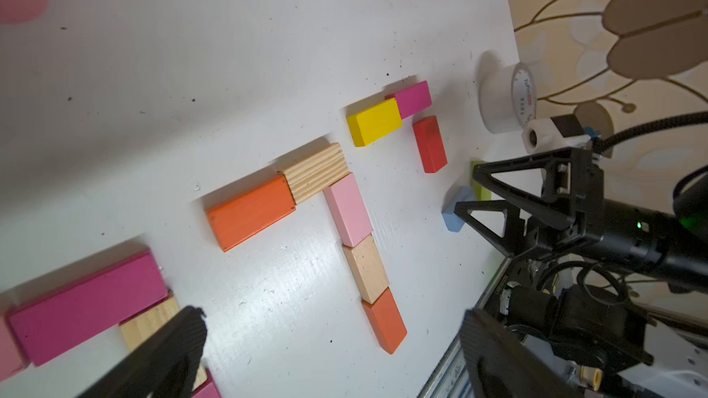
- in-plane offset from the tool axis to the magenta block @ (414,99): Right 0.090 m; up 0.018 m
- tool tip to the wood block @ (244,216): 0.118 m
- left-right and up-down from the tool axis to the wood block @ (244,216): Left 0.065 m; down 0.026 m
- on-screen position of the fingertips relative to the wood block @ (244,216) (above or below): Below
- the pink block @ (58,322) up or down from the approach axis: Down
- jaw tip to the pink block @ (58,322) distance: 0.150 m
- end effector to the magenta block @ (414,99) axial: 0.240 m
